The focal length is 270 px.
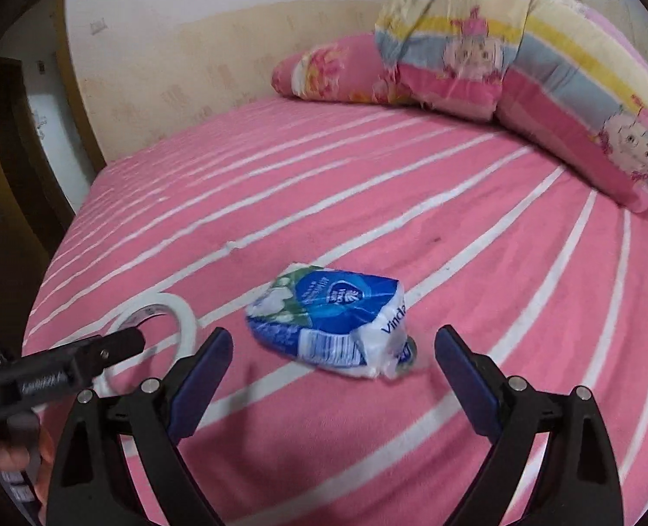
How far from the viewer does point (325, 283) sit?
0.15 meters

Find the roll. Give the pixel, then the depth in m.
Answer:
(188, 322), 0.167 m

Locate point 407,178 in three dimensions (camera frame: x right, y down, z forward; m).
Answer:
(0.090, -0.091, 0.268)

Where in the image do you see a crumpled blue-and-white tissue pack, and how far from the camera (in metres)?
(328, 322), 0.133 metres

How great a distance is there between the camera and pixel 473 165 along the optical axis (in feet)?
0.91

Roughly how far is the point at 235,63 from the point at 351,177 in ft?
4.29

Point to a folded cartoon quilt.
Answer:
(571, 80)

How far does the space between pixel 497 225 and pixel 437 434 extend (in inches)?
7.01

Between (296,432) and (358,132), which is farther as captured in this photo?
(358,132)

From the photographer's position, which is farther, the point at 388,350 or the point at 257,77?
the point at 257,77

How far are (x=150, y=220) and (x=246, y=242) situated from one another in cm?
18.3

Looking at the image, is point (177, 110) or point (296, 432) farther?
point (177, 110)

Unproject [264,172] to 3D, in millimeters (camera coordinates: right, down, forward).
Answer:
(-79, -118, 331)

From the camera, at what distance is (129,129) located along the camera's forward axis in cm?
94.3

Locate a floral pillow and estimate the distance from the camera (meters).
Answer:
[328, 74], 0.576 meters

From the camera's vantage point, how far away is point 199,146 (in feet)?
1.76

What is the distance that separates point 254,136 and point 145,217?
281 mm

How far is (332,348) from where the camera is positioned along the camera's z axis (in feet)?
0.42

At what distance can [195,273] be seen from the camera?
0.21 m

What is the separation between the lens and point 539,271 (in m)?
0.15

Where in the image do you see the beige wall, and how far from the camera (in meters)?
(203, 59), 0.940 meters

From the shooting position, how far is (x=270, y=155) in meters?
0.38
